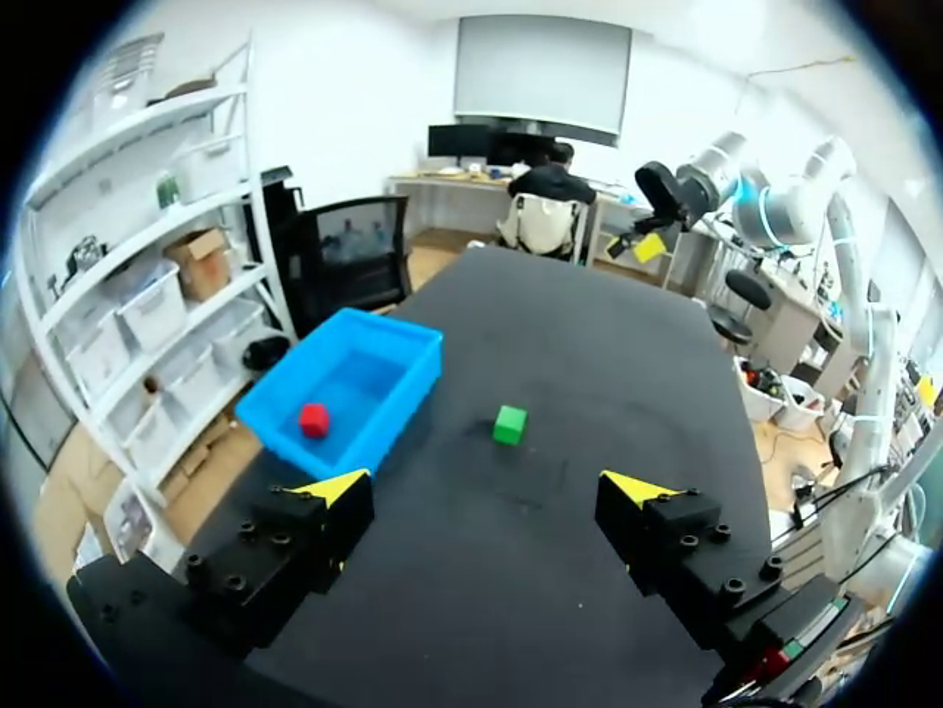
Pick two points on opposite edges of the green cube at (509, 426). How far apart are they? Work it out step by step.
Physical span ≈ 4.1 cm
Edges: (505, 442), (514, 408)
Apparent span = √((514 − 505)² + (442 − 408)²) = 35 px
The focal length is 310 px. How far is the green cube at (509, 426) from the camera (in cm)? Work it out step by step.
Depth = focal length × physical span ÷ apparent span = 310 × 4.1 ÷ 35 = 36.3 cm
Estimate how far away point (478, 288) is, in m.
0.65
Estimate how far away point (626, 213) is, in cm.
245.0
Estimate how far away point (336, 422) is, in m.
0.35
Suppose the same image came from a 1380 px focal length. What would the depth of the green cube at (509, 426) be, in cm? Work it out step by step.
Depth = focal length × physical span ÷ apparent span = 1380 × 4.1 ÷ 35 = 161.7 cm
